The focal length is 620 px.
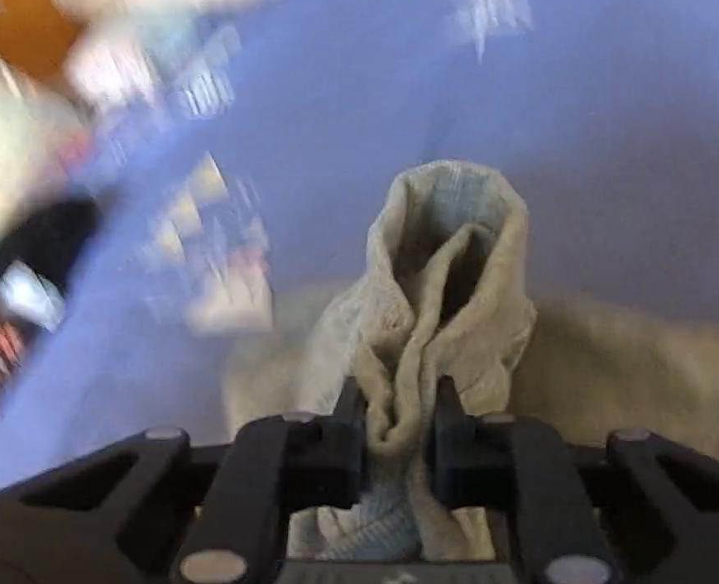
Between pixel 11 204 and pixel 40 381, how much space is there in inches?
16.65

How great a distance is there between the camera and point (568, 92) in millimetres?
388

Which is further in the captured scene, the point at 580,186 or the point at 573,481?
the point at 580,186

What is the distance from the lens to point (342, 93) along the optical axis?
22.17 inches

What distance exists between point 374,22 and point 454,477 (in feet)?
2.084

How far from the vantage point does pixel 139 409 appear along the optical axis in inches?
16.78

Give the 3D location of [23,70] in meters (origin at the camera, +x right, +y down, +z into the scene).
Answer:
(-0.749, -0.471, 1.160)

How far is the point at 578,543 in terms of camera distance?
0.203ft

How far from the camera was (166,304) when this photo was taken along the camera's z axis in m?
0.499

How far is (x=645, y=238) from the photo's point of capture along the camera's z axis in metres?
0.282

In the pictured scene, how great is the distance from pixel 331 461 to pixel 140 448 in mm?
29

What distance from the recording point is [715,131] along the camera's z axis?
29.6 cm

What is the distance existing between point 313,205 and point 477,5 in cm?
26.3

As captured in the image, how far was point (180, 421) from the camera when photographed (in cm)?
38.9

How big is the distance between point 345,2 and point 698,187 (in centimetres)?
58.6

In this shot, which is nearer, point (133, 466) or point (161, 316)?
point (133, 466)

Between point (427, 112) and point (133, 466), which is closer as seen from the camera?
point (133, 466)

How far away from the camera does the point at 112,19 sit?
1131mm

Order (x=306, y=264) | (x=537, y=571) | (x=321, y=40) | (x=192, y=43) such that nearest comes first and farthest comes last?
(x=537, y=571) → (x=306, y=264) → (x=321, y=40) → (x=192, y=43)

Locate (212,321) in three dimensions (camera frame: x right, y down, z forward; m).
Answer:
(-0.108, 0.022, 0.447)

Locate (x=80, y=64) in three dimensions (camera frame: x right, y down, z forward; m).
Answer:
(-0.560, -0.440, 1.081)

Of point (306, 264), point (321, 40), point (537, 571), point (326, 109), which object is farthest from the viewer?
point (321, 40)

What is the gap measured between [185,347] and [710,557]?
16.62 inches
